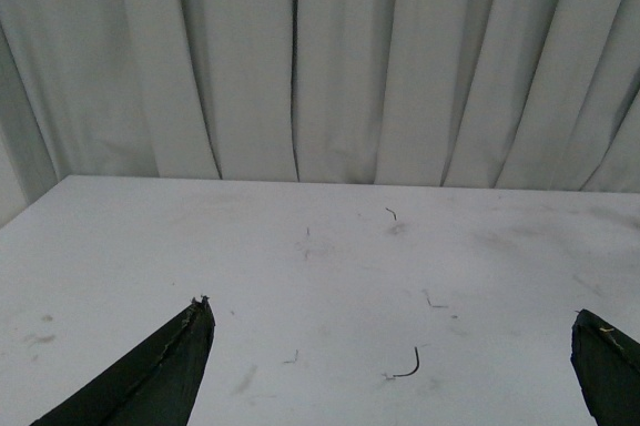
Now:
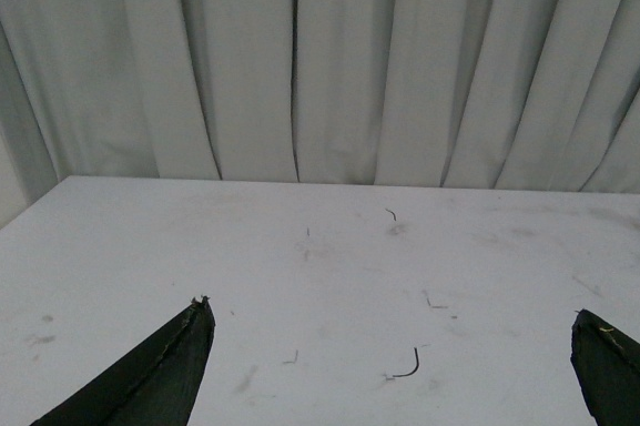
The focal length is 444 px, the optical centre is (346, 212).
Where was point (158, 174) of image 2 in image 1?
[157, 174]
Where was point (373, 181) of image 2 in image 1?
[373, 180]
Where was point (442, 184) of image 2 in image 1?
[442, 184]
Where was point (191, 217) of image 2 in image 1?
[191, 217]
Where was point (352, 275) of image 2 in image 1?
[352, 275]
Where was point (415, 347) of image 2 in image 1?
[415, 347]
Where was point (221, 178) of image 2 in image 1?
[221, 177]
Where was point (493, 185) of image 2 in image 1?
[493, 185]
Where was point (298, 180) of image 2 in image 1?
[299, 179]
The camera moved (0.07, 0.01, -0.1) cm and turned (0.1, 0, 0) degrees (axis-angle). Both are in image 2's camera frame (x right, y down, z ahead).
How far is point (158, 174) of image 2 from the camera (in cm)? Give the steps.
Same point in image 1: (157, 174)
Lens distortion: small
Without the rotation = (157, 174) rotated by (-0.1, 0, 0) degrees = (157, 175)
Parallax in x = 157 - 158 = -1 px, too small to triangulate
Depth ≈ 71.0 cm
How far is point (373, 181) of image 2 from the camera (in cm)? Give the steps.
Same point in image 1: (373, 180)
Lens distortion: small
Without the rotation = (373, 180) rotated by (-0.1, 0, 0) degrees = (373, 181)
Parallax in x = 373 - 373 = 0 px, too small to triangulate
Depth ≈ 70.8 cm
